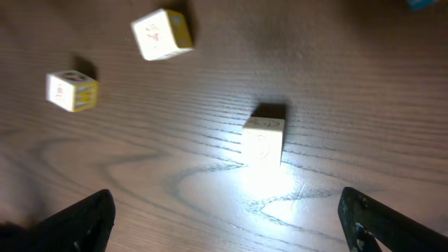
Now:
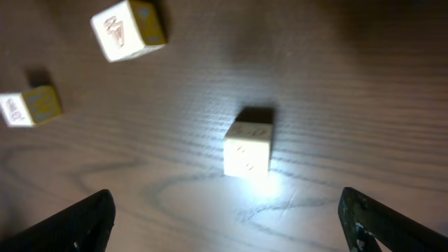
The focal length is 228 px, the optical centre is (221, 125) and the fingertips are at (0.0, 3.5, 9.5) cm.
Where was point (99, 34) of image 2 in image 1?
[138, 37]
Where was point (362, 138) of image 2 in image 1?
[366, 132]
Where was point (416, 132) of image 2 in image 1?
[415, 127]
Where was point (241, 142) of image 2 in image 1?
[257, 132]
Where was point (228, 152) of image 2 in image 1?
[245, 143]
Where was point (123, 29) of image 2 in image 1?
[160, 34]
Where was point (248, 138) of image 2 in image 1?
[264, 129]
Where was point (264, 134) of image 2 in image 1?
[278, 125]
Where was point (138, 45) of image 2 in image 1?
[171, 48]
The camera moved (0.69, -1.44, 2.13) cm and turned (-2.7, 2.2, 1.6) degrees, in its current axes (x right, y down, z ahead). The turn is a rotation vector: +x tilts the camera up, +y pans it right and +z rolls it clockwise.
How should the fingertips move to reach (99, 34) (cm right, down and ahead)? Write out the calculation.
In image 1: (138, 37)
Lens distortion: small
Corrected for the turn = (138, 37) rotated by (2.7, -2.2, -1.6) degrees = (124, 26)
Parallax in x = 124 - 99 = 25 px
Pixels from centre = 124 - 221 = -97 px
Depth = (focal length * move right - pixels from centre * move ahead) / parallax = (228 * 0.69 - (-97) * 2.13) / 25 = (157.32 - (-206.61)) / 25 = 363.93 / 25 = 14.6 cm
Right of the camera: about -8.0 cm
Down from the camera: about -5.9 cm
From the fingertips = (right, down, depth) - fingertips = (-8.0, -5.9, 14.6) - (0.0, 3.5, 9.5) = (-8.0, -9.4, 5.1) cm
Is that point where the fingertips would close? no
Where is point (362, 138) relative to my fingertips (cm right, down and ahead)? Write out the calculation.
In image 1: (366, 132)
Lens distortion: small
Corrected for the turn = (366, 132) rotated by (2.7, -2.2, -1.6) degrees = (354, 117)
Parallax in y = 117 - 138 = -21 px
Pixels from centre = 117 - 125 = -8 px
Depth = (focal length * move down - pixels from centre * move ahead) / parallax = (228 * (-1.44) - (-8) * 2.13) / (-21) = (-328.32 - (-17.04)) / (-21) = -311.28 / (-21) = 14.8 cm
Right of the camera: about 9.3 cm
Down from the camera: about 0.9 cm
From the fingertips = (right, down, depth) - fingertips = (9.3, 0.9, 14.8) - (0.0, 3.5, 9.5) = (9.3, -2.6, 5.3) cm
Is that point where the fingertips would close? no
